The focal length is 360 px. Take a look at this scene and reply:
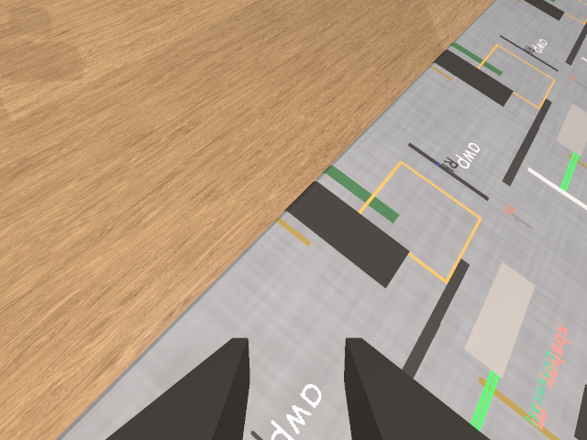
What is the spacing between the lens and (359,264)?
183 mm

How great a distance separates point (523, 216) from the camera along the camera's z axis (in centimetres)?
22.5

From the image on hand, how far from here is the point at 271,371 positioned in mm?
149

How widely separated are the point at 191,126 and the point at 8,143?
1.396 feet

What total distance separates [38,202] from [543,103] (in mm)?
923

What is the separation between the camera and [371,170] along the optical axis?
21.7cm

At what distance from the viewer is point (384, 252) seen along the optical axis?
0.624 ft

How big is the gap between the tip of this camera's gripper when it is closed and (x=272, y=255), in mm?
87

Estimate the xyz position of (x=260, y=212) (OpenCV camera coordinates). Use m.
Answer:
(-0.082, -0.020, 0.909)

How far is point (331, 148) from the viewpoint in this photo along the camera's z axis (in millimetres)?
1068

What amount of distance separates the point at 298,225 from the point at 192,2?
4.540ft

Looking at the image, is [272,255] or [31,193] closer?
[272,255]

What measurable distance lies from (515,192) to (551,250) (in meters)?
0.04

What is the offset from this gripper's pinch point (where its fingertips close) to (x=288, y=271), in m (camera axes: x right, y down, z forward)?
(-0.003, -0.010, 0.082)

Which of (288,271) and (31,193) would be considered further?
(31,193)

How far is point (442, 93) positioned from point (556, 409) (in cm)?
21.2

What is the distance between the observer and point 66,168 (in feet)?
2.80

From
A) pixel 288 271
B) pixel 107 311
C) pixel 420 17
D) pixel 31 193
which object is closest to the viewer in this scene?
pixel 288 271

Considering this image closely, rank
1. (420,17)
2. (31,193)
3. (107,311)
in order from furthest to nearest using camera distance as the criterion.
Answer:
(420,17)
(31,193)
(107,311)

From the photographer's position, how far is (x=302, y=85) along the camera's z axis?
3.871ft

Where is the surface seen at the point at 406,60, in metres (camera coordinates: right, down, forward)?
(0.434, -0.610, 1.379)

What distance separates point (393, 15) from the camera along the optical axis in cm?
152.8

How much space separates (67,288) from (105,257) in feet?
0.30

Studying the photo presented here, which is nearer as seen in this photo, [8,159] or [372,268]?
[372,268]

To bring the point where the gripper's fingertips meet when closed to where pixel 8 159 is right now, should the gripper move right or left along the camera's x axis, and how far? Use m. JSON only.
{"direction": "left", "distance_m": 0.661}

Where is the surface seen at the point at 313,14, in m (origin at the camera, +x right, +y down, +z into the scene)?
(0.077, -0.802, 1.401)

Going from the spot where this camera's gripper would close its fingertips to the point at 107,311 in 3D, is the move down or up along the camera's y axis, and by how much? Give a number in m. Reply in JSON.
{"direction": "down", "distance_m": 0.147}
